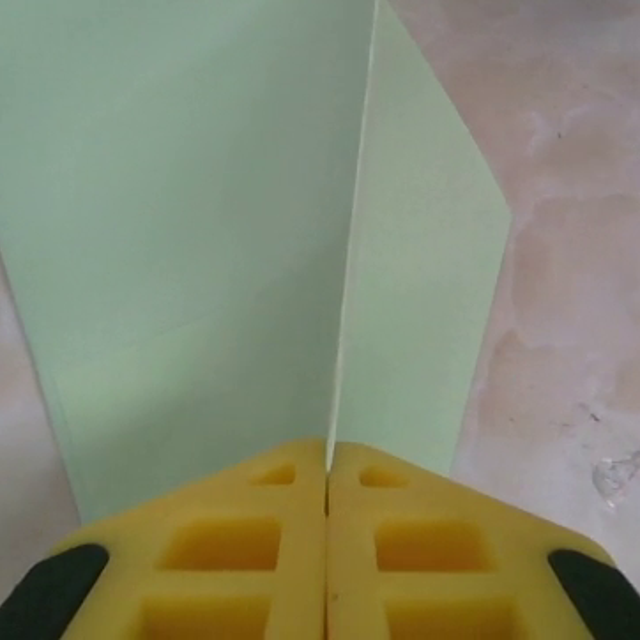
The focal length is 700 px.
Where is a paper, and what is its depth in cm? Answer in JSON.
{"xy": [156, 52], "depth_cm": 14.5}
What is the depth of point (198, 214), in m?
0.131
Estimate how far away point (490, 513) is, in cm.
7.0
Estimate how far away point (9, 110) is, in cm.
13.3
